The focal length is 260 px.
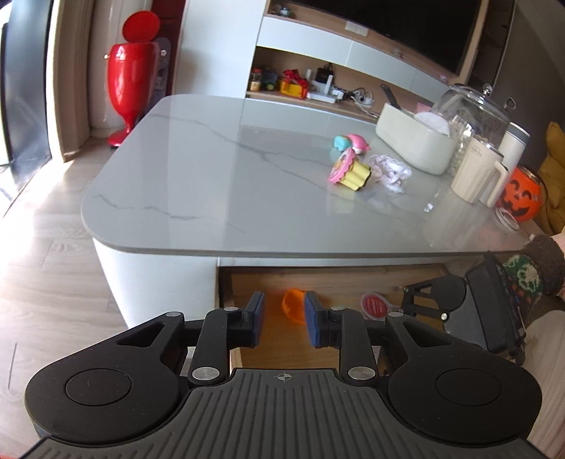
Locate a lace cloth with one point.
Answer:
(390,170)

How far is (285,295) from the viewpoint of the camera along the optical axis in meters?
0.36

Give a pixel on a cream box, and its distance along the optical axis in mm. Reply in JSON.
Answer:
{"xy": [412, 148], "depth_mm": 513}

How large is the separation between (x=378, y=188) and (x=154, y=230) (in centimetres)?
31.5

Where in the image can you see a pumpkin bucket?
(519, 195)

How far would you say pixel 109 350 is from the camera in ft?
0.20

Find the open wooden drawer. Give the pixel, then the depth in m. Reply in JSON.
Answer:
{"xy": [247, 282], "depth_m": 0.341}

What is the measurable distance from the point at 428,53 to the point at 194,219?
2.18m

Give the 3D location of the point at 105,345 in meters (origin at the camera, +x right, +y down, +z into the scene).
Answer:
(-0.054, 0.034, 0.063)

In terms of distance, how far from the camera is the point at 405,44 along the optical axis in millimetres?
1406

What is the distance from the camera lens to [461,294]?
251 mm

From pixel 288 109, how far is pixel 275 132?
0.22 metres

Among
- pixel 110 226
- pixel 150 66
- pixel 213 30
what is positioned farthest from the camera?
pixel 213 30

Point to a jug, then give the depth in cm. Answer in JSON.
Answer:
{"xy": [477, 173], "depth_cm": 43.2}

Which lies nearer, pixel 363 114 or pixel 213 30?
pixel 213 30

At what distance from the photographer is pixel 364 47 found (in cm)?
130.9

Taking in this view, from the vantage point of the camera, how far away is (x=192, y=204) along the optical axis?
0.26 metres

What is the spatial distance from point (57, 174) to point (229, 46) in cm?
110.0

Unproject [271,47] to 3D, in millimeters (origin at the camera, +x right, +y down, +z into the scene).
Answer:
(-62, -1050, 1244)

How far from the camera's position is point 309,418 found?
4.5 cm

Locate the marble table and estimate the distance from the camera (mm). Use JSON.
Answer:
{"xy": [218, 184], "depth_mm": 294}

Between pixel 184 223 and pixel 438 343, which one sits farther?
pixel 184 223

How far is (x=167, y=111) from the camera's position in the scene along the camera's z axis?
0.47 meters
